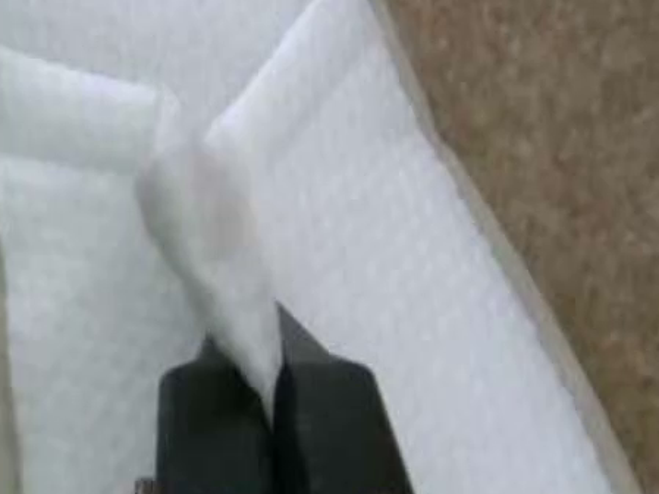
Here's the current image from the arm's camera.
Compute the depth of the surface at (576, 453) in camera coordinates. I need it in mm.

146 millimetres

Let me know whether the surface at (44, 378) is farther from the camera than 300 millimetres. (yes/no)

No

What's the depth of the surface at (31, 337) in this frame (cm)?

14.0 centimetres

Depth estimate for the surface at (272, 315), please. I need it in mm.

125 millimetres

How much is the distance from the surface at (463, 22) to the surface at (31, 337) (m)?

0.107 metres

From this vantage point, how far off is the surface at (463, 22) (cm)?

16.8 centimetres

